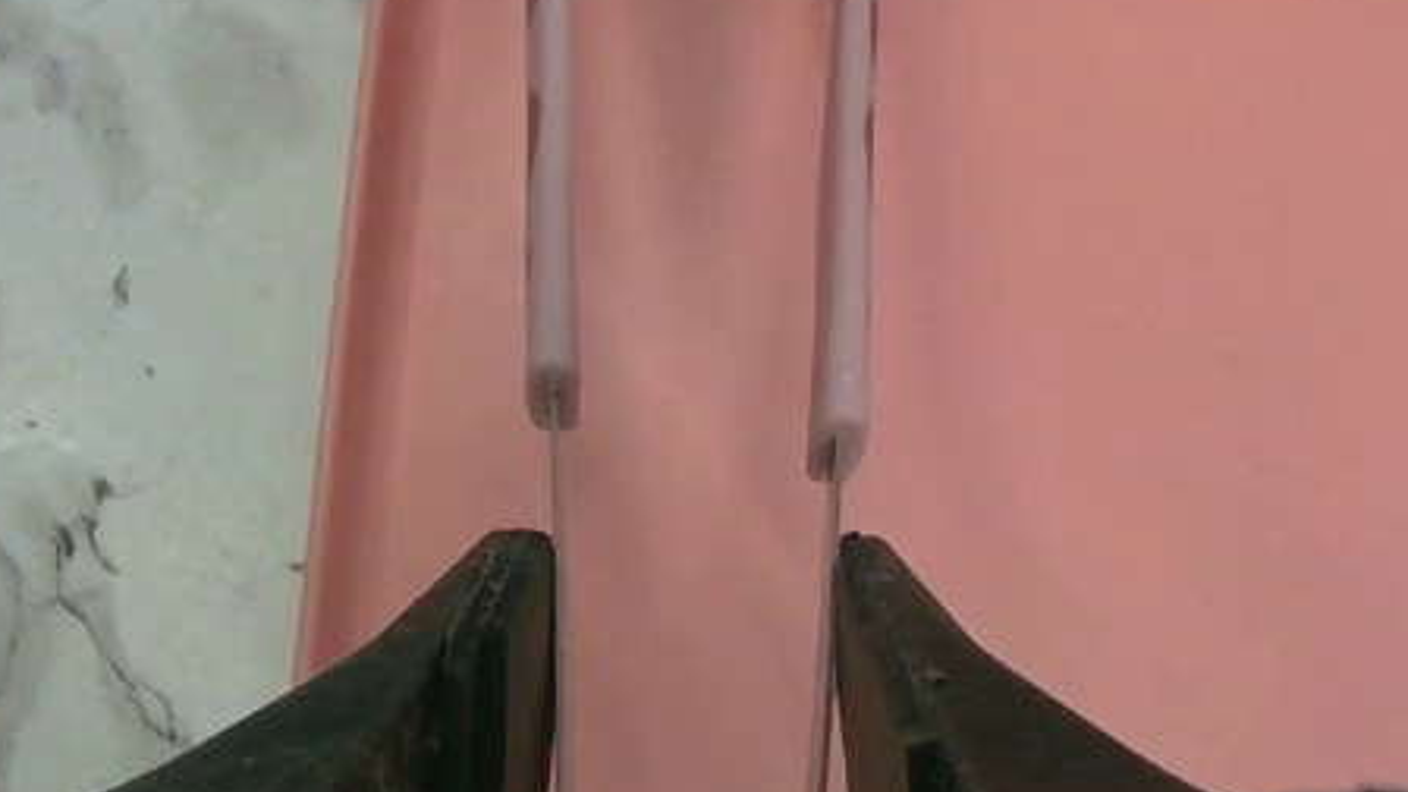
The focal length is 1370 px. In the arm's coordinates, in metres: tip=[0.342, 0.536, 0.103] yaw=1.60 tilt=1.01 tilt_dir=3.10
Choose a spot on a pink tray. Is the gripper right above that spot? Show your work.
Pink tray: at (1258, 476)
Going straight down, the gripper lands at: (665, 564)
Offset right in the picture ≈ 0.101 m
Offset up in the picture ≈ 0.015 m
Picture right, in the arm's axes = (cos(yaw), sin(yaw)) = (cos(1.60), sin(1.60)) = (-0.029, 1.000)
Picture up, in the arm's axes = (-sin(yaw), cos(yaw)) = (-1.000, -0.029)
Move = offset right · picture right + offset up · picture up = 0.101 · (-0.029, 1.000) + 0.015 · (-1.000, -0.029) = (-0.018, 0.101) m
New position = tip + move = (0.342, 0.536) + (-0.018, 0.101) = (0.324, 0.637) m
Length of the move = √((-0.018)² + 0.101²) = 0.103 m
Lined up (within 0.02 m)? 0.103 ≥ 0.02, so no
